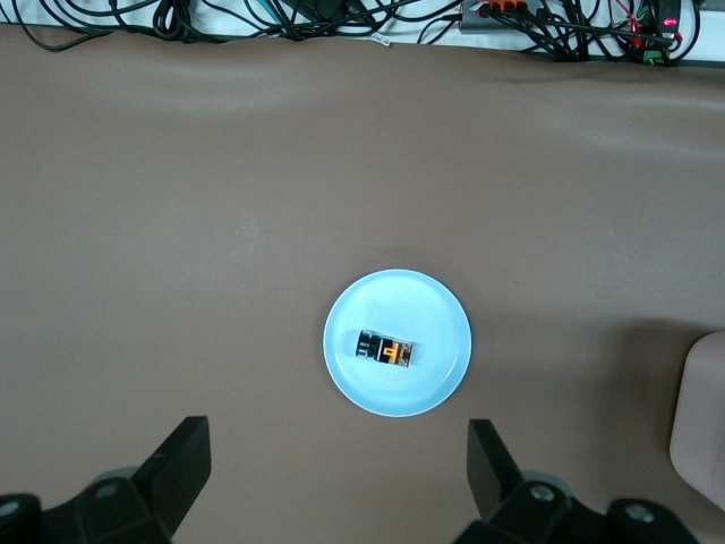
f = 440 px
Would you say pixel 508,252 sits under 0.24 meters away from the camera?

nope

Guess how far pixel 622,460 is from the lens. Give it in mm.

approximately 558 millimeters

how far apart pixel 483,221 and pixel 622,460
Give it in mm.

approximately 355 millimeters

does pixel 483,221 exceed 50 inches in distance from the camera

nope

